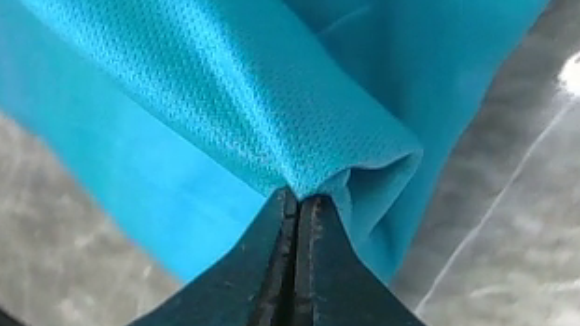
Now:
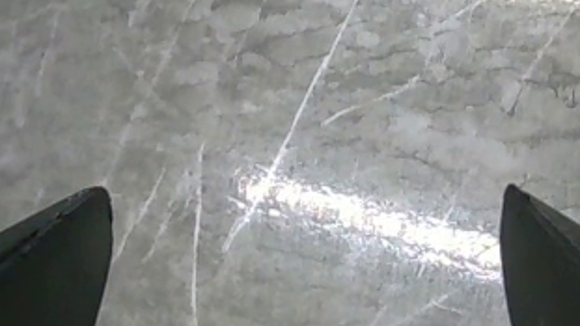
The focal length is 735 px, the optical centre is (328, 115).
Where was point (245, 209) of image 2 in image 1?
out of view
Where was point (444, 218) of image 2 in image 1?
out of view
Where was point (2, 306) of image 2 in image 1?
on the gripper
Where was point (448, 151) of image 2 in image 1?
out of view
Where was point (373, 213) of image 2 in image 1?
out of view
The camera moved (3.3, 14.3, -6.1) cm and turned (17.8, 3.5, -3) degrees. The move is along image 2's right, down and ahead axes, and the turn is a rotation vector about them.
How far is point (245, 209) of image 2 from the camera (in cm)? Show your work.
Same point in image 1: out of view, so can't triangulate
Estimated depth ~ 32.0 cm
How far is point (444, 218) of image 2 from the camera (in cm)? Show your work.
Same point in image 1: out of view, so can't triangulate
Estimated depth ~ 27.3 cm
